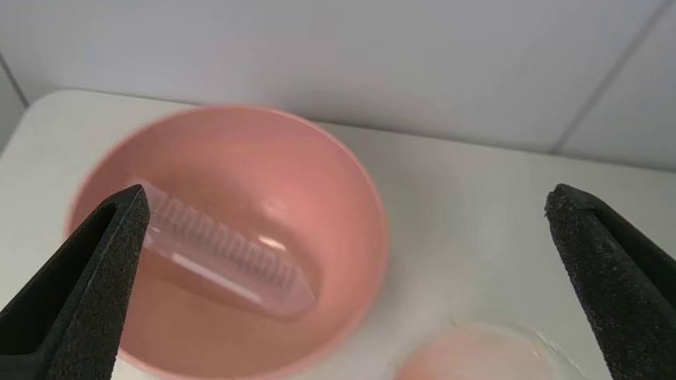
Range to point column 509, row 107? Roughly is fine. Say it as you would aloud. Thirty-five centimetres
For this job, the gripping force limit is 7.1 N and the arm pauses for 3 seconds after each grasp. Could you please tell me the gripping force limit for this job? The gripping force limit is 7.1 N.
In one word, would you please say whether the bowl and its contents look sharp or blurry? Blurry
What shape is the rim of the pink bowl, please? Round, roughly circular
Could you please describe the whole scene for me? A pink bowl sits on a white surface in front of a pale wall, with a translucent, ridged tube-like object lying inside it. Another pinkish object is partly visible at the bottom edge, and dark gripper fingers show at the left and right sides.
